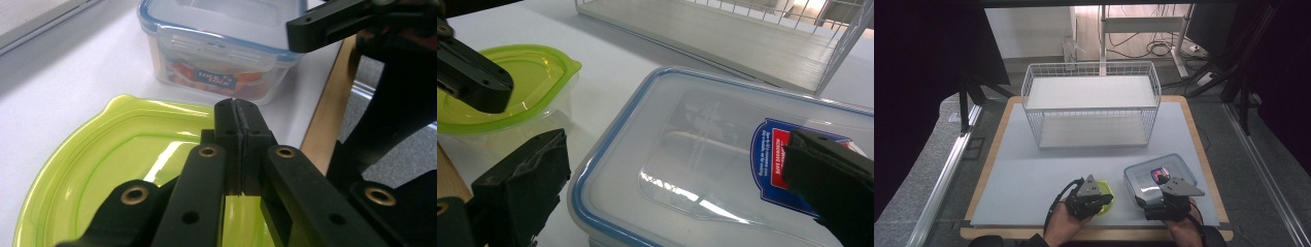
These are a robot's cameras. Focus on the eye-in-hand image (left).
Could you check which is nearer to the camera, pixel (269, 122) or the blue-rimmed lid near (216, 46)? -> The blue-rimmed lid near (216, 46)
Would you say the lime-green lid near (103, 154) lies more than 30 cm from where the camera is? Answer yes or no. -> No
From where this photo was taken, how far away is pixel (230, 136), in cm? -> About 8.9 cm
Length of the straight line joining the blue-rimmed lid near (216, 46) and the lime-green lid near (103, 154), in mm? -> About 114 mm
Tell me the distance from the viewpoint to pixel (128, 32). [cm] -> About 24.4 cm
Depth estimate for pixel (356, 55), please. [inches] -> About 11.2 in
